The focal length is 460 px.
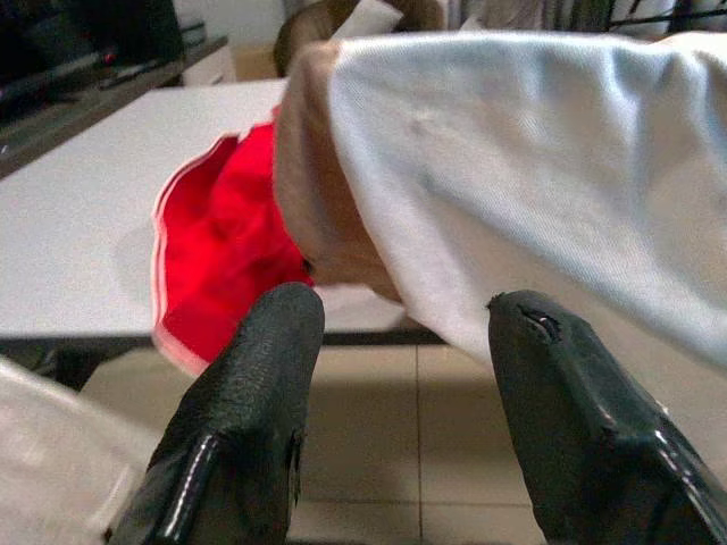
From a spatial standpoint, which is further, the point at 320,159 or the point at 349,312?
the point at 349,312

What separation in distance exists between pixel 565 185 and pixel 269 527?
0.500ft

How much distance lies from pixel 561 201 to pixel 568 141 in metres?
0.022

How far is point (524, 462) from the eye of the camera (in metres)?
0.080

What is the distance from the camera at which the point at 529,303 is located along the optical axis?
0.083 meters

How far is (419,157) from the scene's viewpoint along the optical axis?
0.178 metres

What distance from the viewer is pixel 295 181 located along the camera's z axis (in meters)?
0.206

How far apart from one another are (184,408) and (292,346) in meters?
0.019

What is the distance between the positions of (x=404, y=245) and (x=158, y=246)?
10.33 inches

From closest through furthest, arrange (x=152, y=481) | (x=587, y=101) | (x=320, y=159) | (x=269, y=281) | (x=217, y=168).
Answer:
1. (x=152, y=481)
2. (x=587, y=101)
3. (x=320, y=159)
4. (x=269, y=281)
5. (x=217, y=168)

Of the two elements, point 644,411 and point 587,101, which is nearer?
point 644,411

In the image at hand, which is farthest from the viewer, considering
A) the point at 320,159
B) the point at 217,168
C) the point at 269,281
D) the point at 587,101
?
the point at 217,168

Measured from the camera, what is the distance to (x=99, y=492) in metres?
0.355

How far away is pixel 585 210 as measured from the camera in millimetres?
170

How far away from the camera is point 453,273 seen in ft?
0.642

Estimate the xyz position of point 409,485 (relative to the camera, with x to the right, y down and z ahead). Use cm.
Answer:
(8.2, 43.9, 95.4)

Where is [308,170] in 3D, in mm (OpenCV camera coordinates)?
(-27, -46, 202)

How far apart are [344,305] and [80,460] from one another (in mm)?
229

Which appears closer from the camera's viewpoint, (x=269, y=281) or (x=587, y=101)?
(x=587, y=101)

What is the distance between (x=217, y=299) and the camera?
29.2 centimetres

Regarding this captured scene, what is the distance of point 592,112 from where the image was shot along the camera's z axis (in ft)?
0.530

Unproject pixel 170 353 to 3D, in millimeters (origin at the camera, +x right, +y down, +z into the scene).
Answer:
(-125, 50, 288)

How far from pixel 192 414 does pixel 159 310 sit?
0.982 feet
